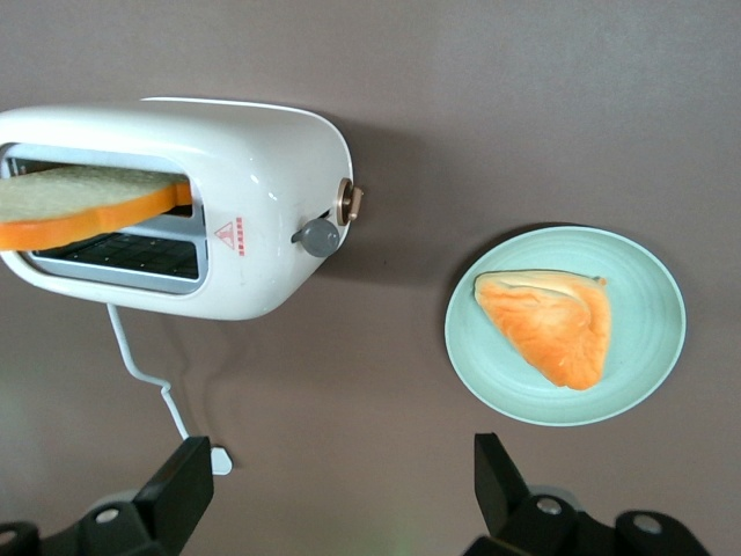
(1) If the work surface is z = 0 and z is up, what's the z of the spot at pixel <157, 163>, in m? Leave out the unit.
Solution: 0.162
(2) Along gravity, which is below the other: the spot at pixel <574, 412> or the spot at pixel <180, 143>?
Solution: spot at pixel <574, 412>
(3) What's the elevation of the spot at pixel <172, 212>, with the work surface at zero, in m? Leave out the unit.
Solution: 0.152
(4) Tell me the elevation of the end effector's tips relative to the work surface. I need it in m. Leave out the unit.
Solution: 0.277
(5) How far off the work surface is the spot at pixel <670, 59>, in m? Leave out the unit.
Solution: 0.000
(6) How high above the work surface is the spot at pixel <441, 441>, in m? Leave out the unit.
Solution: 0.000
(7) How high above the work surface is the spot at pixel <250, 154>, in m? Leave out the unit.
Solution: 0.153
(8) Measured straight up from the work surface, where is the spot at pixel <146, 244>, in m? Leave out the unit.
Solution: 0.133
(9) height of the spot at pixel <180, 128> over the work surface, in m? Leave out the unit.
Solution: 0.152
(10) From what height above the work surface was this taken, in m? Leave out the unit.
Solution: 0.395
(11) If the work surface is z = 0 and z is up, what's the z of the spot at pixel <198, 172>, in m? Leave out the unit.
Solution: 0.164
